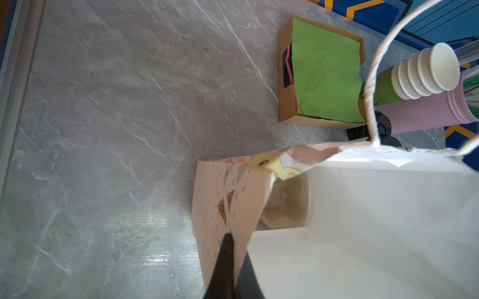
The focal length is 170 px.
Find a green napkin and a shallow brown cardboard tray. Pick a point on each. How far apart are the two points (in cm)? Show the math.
Green napkin: pixel (325, 58), depth ≈ 37.9 cm
Shallow brown cardboard tray: pixel (288, 116), depth ≈ 34.9 cm
Offset across the image ≈ 15.8 cm
Depth offset = 37.9 - 34.9 = 3.0 cm
Straight-line distance = sqrt(offset across the image^2 + depth offset^2) = sqrt(15.8^2 + 3.0^2) = 16.1 cm
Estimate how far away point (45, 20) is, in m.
0.268
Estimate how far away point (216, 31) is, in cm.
35.6
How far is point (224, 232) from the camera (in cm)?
10.1
